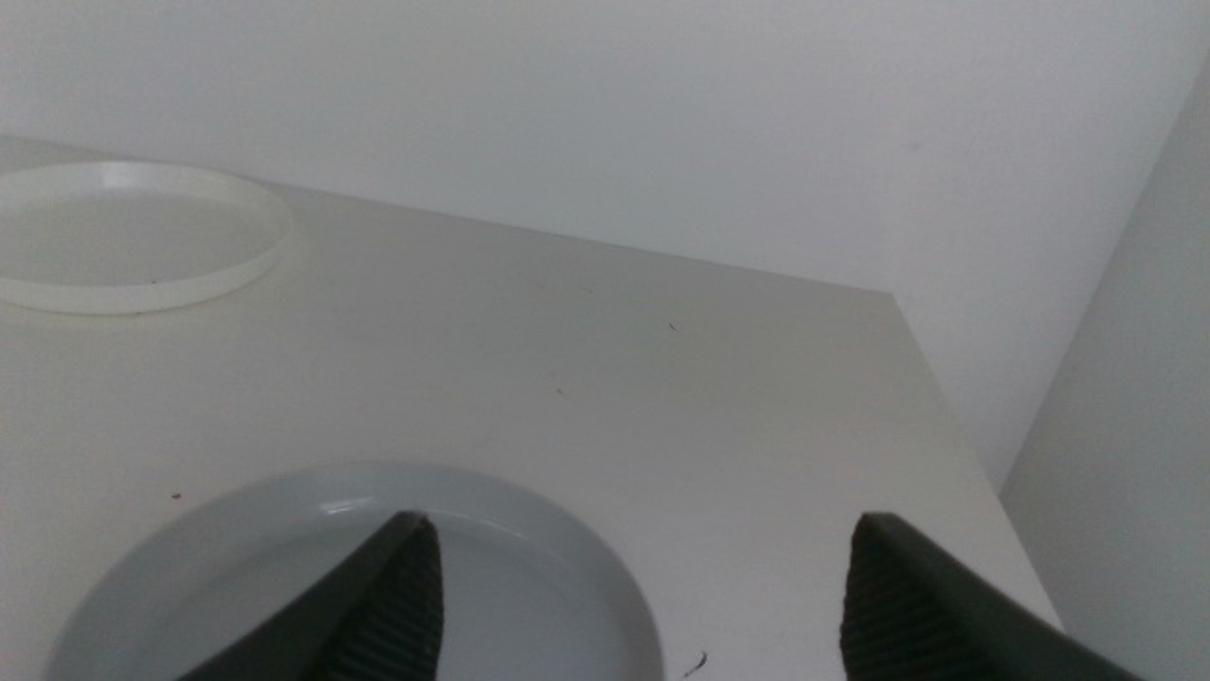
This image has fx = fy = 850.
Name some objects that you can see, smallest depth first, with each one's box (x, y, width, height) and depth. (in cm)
1. white round tray: [47, 462, 617, 219], 32.0 cm
2. white round tray: [0, 163, 291, 151], 52.2 cm

